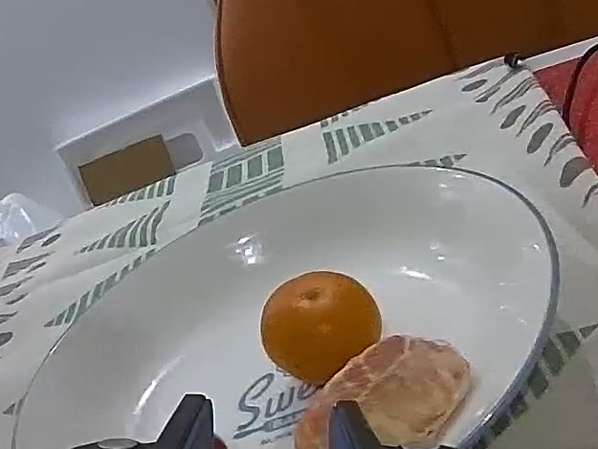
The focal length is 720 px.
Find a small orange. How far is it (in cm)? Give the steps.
Pixel: (319, 317)
Edges: (270, 359), (362, 286)
Apparent span = √((362 − 270)² + (359 − 286)²) = 117 px
True span ≈ 4.1 cm
Depth = focal length × true span / apparent span = 720 × 4.1 / 117 = 25.2 cm
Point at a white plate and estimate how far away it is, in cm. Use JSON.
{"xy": [451, 252], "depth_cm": 26.9}
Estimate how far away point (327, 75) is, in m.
0.703
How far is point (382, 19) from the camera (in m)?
0.720
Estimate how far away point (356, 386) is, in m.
0.219
